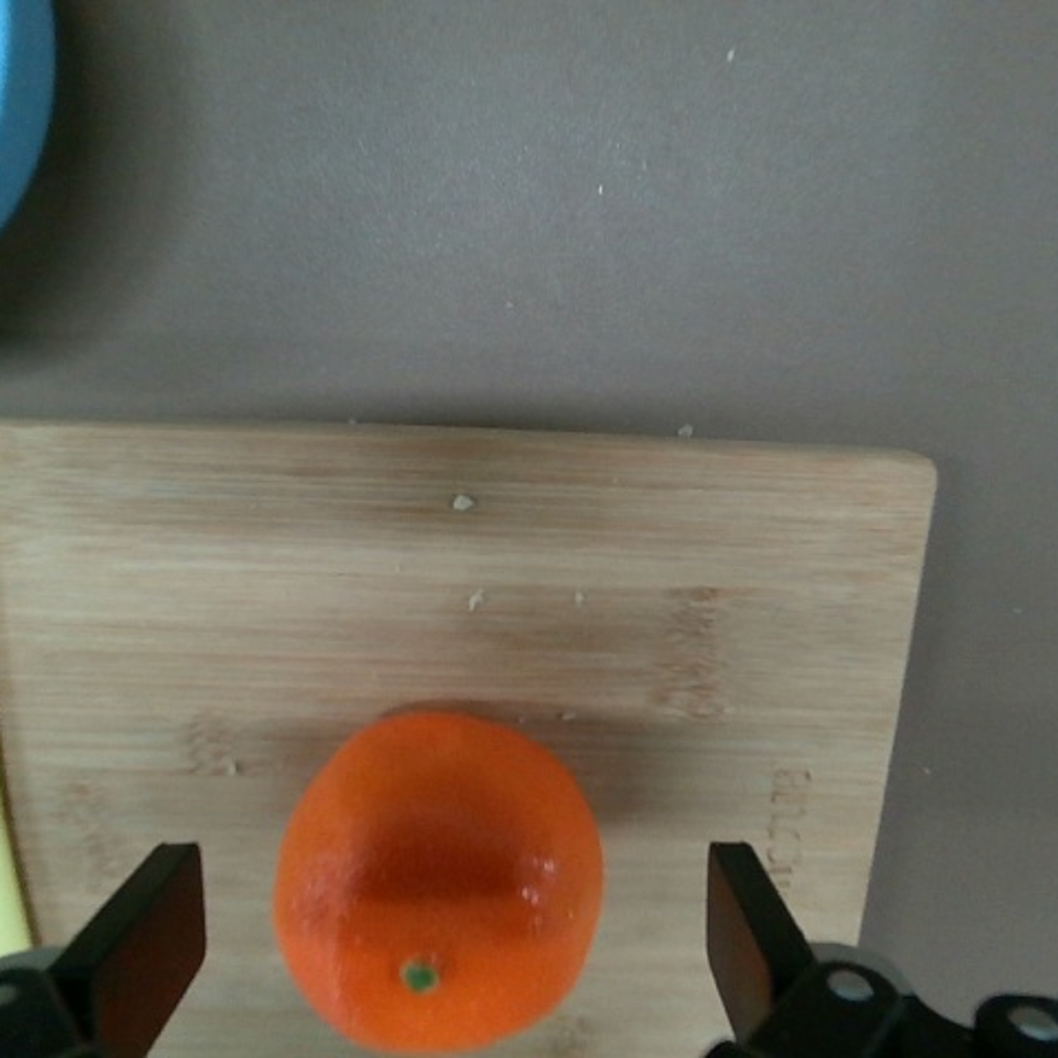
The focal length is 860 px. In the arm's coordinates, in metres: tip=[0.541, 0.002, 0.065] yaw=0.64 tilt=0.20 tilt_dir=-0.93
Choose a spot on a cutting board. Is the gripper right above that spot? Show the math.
Cutting board: pixel (684, 611)
Where the gripper would land: (460, 832)
Gap right in the picture ~ 0.054 m
Gap up in the picture ~ 0.027 m
Picture right, in the arm's axes = (cos(yaw), sin(yaw)) = (cos(0.64), sin(0.64)) = (0.802, 0.597)
Picture up, in the arm's axes = (-sin(yaw), cos(yaw)) = (-0.597, 0.802)
Move = gap right * picture right + gap up * picture up = 0.054 * (0.802, 0.597) + 0.027 * (-0.597, 0.802) = (0.027, 0.054) m
New position = tip + move = (0.541, 0.002) + (0.027, 0.054) = (0.568, 0.056) m
Distance to move = sqrt(0.027**2 + 0.054**2) = 0.060 m
Lined up (within 0.02 m)? 0.060 >= 0.02, so no
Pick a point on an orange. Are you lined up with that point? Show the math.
Orange: pixel (439, 876)
Where the gripper would land: (460, 832)
Gap right in the picture ~ -0.004 m
Gap up in the picture ~ -0.007 m
Picture right, in the arm's axes = (cos(yaw), sin(yaw)) = (cos(0.64), sin(0.64)) = (0.802, 0.597)
Picture up, in the arm's axes = (-sin(yaw), cos(yaw)) = (-0.597, 0.802)
Move = gap right * picture right + gap up * picture up = -0.004 * (0.802, 0.597) + (-0.007) * (-0.597, 0.802) = (0.001, -0.008) m
New position = tip + move = (0.541, 0.002) + (0.001, -0.008) = (0.542, -0.006) m
Distance to move = sqrt(0.001**2 + (-0.008)**2) = 0.008 m
Lined up (within 0.02 m)? 0.008 < 0.02, so yes
